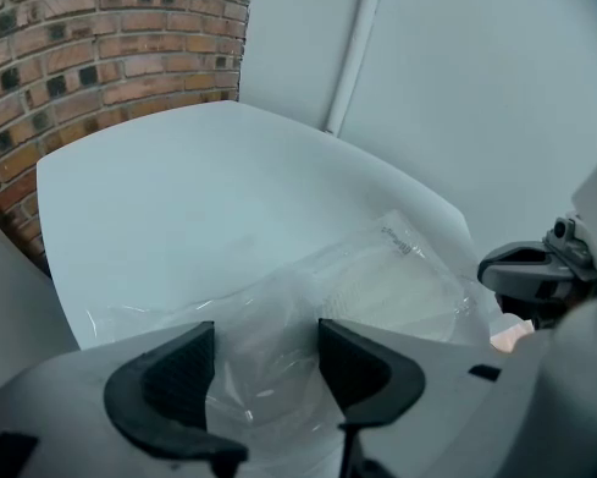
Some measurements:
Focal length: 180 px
Pixel (313, 223) is at a depth of 21.5 cm.
Comparing pixel (341, 383) and pixel (305, 254), the more distant object is pixel (305, 254).
From where the picture was taken, pixel (186, 317) is about 11.3 cm away.
